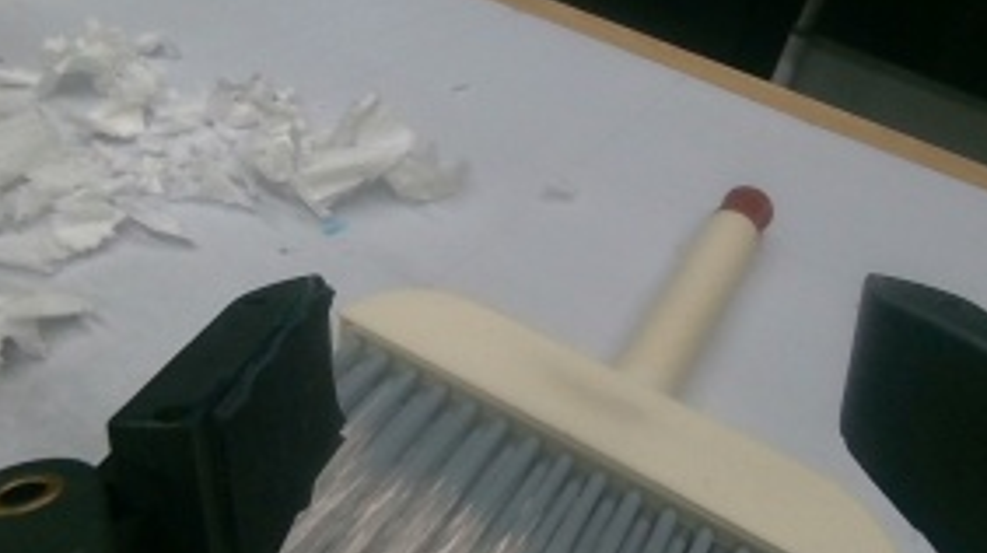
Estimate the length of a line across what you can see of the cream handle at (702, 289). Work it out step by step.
True span ≈ 2.0 cm
Edge pixels: (678, 274), (726, 303)
Span in the image = √((726 - 678)² + (303 - 274)²) = 56 px
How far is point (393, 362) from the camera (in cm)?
21.4
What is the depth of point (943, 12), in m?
1.439
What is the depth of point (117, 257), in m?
0.245
